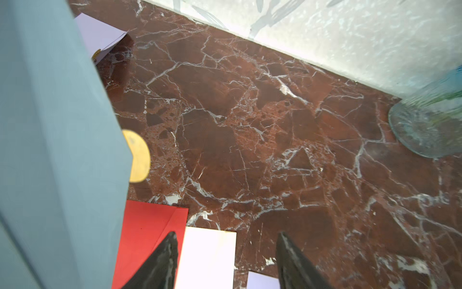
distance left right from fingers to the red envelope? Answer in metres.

left 0.105 m

